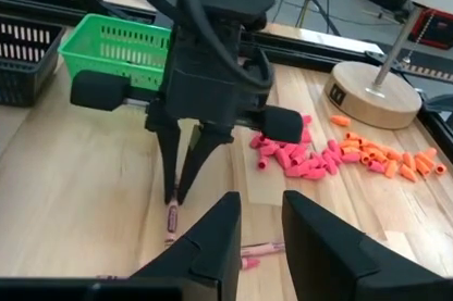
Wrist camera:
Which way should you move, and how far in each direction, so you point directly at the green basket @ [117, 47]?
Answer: Left: 167 mm, up: 11 mm.
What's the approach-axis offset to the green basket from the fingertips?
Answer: 392 mm.
